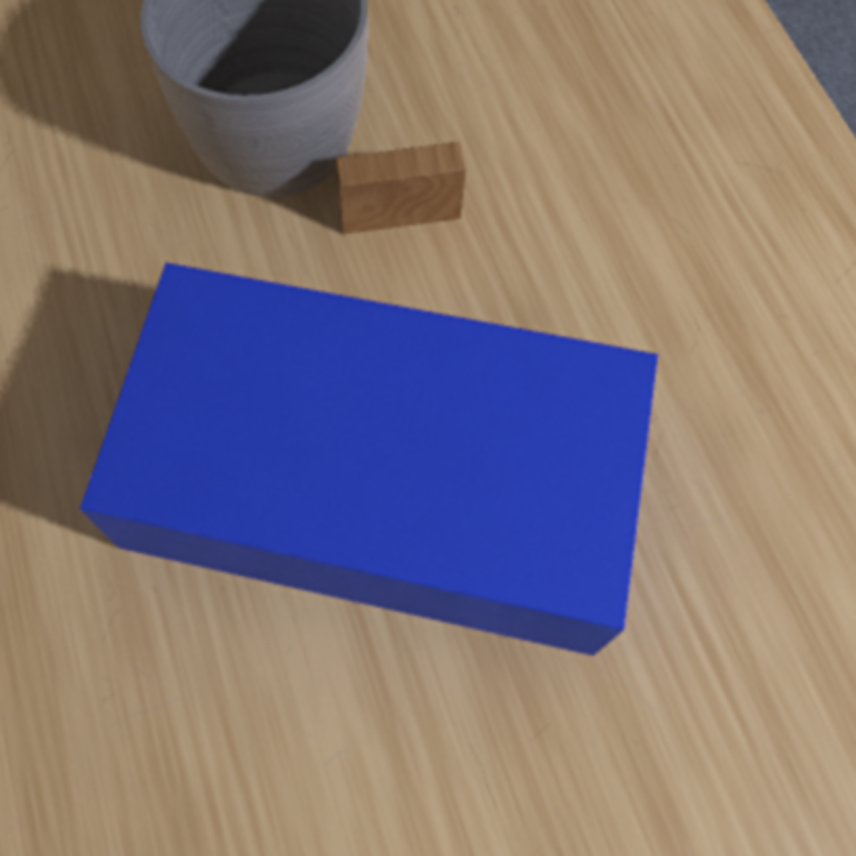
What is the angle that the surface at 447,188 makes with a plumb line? Approximately 0°
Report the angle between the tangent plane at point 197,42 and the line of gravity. Approximately 7°
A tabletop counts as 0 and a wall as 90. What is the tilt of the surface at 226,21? Approximately 83°
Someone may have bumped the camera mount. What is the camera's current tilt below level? Approximately 69°
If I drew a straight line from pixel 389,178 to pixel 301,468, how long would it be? Approximately 0.165 meters
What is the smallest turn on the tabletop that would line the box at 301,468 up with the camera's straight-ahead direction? Approximately 83°
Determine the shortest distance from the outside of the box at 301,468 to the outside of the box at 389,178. Approximately 0.070 meters
